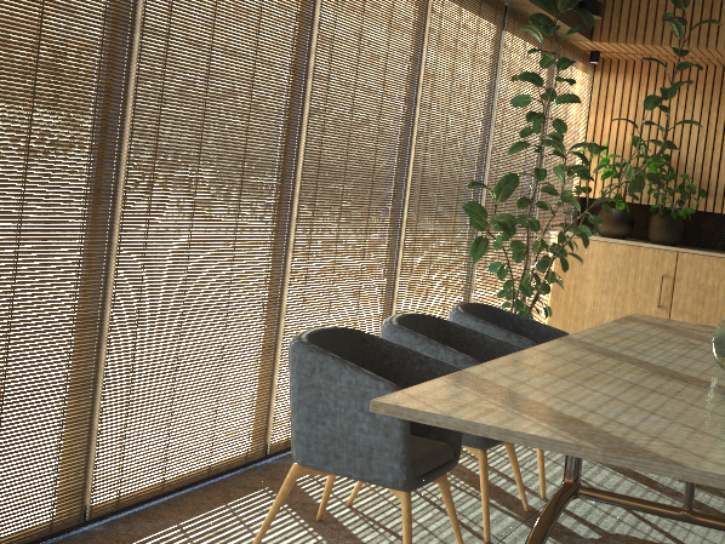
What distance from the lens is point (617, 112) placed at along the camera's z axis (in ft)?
35.2

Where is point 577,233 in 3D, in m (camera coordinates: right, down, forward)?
(1.79, -0.32, 8.85)

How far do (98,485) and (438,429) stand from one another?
1473 millimetres

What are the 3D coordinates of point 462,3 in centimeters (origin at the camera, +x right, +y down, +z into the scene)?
(70, -190, 749)

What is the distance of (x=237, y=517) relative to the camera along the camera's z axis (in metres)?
5.00

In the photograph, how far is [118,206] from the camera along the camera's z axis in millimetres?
4547

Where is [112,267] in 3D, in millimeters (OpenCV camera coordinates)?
(-1050, -22, 4572)

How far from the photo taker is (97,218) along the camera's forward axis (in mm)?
4405

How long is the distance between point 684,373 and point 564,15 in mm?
4947

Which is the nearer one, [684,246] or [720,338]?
[720,338]

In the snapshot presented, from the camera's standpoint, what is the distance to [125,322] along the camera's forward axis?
4.67m

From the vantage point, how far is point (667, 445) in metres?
3.24

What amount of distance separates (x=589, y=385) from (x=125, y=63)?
2266 millimetres

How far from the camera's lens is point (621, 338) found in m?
5.60

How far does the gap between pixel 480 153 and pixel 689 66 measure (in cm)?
169

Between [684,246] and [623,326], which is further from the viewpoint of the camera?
[684,246]

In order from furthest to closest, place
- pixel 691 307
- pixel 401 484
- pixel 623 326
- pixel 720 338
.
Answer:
pixel 691 307
pixel 623 326
pixel 720 338
pixel 401 484

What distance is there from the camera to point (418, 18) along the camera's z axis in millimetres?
6876

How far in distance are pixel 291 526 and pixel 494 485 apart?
1463 millimetres

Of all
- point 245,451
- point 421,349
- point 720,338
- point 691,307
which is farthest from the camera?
point 691,307

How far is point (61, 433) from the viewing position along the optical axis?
4413 mm

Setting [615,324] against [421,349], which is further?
[615,324]

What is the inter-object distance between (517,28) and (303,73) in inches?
125
